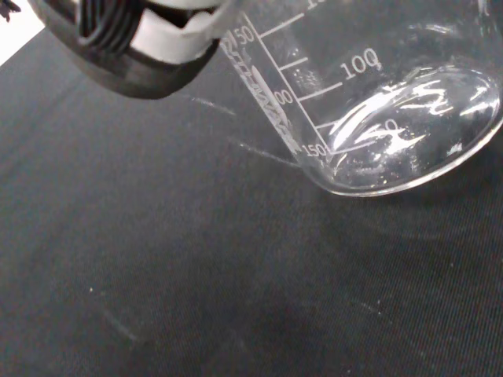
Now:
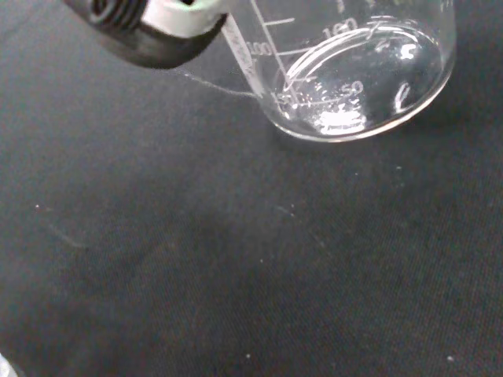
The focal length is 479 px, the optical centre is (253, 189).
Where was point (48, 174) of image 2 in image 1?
[101, 253]
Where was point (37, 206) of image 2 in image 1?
[91, 289]
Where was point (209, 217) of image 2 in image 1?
[280, 310]
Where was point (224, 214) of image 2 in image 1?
[297, 308]
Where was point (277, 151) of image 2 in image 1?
[352, 233]
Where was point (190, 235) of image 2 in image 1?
[260, 332]
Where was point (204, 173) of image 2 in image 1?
[270, 256]
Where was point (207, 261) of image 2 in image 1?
[282, 367]
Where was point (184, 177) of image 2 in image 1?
[248, 261]
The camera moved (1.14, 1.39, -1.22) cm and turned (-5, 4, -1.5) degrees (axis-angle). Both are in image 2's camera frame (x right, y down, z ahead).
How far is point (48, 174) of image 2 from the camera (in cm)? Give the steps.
In image 1: (101, 253)
Lens distortion: small
Without the rotation = (101, 253) rotated by (5, -4, 1.5) degrees = (63, 207)
Parallax in y = 207 - 174 = 33 px
Pixels from centre = 207 - 189 = 18 px
Depth = (focal length × move down - pixels from centre × move ahead) / parallax = (479 × 1.39 - 18 × (-1.22)) / 33 = (665.81 - (-21.96)) / 33 = 687.77 / 33 = 20.8 cm
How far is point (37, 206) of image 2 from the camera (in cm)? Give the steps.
In image 1: (91, 289)
Lens distortion: small
Without the rotation = (91, 289) rotated by (5, -4, 1.5) degrees = (53, 243)
Parallax in y = 243 - 206 = 37 px
Pixels from centre = 243 - 189 = 54 px
Depth = (focal length × move down - pixels from centre × move ahead) / parallax = (479 × 1.39 - 54 × (-1.22)) / 37 = (665.81 - (-65.88)) / 37 = 731.69 / 37 = 19.8 cm
